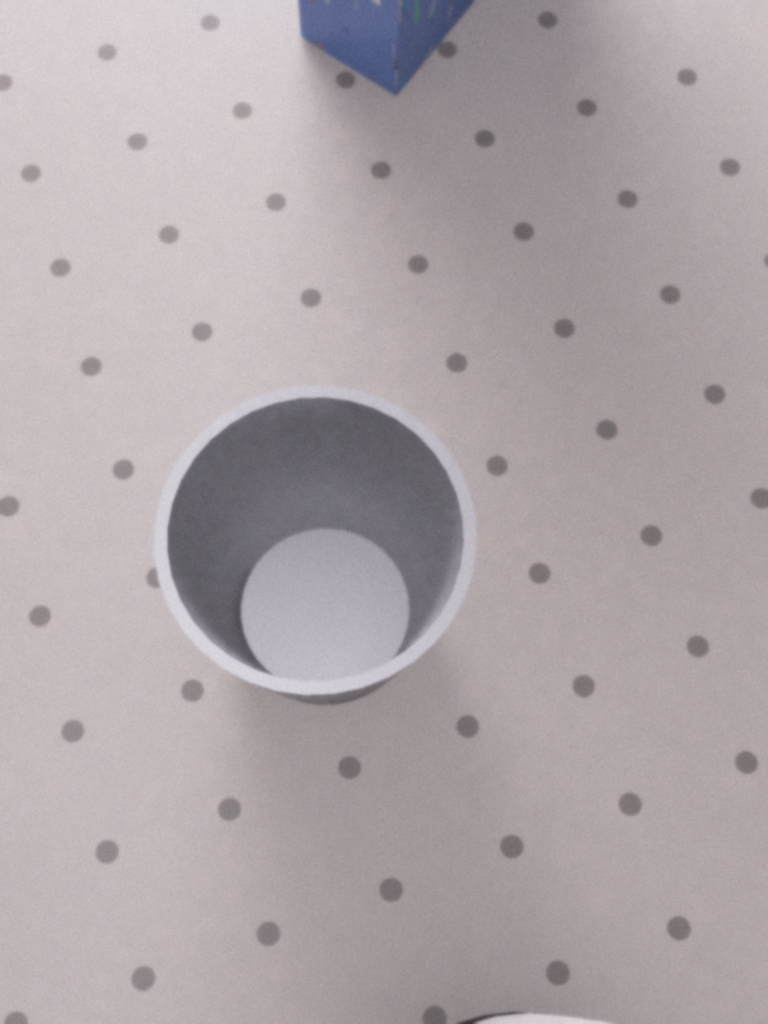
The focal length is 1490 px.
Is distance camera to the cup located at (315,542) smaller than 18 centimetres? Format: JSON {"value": false}
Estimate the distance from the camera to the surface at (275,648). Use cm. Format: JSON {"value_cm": 41.3}
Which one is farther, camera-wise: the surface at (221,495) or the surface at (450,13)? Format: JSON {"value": "surface at (450,13)"}
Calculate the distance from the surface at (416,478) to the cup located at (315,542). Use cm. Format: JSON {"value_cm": 5.9}
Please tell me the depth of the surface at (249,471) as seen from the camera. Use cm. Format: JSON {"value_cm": 38.1}
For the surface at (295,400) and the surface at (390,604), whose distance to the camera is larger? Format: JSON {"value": "surface at (390,604)"}
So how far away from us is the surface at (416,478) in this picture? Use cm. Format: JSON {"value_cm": 37.3}
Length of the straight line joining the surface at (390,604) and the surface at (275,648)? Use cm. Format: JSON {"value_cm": 3.4}
